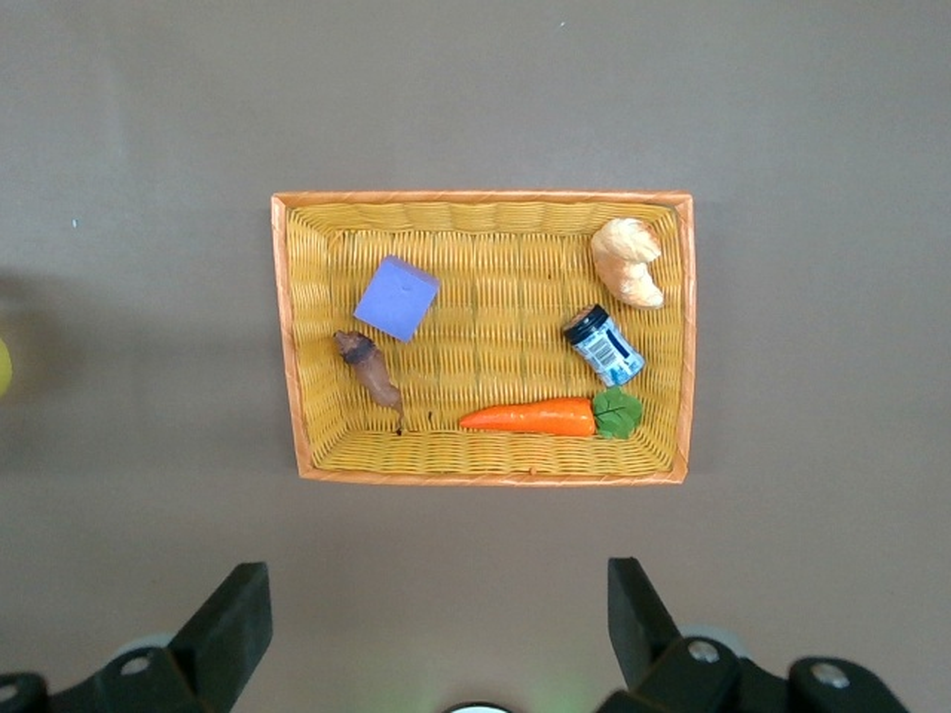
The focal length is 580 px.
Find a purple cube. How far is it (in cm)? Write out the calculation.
Location: (401, 293)
Opposite edges: (380, 330), (414, 267)
Span in the image = sqrt((414 - 380)^2 + (330 - 267)^2) = 72 px
Real span: about 6.9 cm
Distance from the camera = focal length * real span / span in the image = 580 * 6.9 / 72 = 55.6 cm
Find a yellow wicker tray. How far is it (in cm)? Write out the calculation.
Location: (507, 251)
Opposite edges: (283, 338), (694, 338)
Span in the image = 694 - 283 = 411 px
Real span: about 39.6 cm
Distance from the camera = focal length * real span / span in the image = 580 * 39.6 / 411 = 55.9 cm
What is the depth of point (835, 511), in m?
0.642
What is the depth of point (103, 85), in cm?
58.1
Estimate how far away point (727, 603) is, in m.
0.665
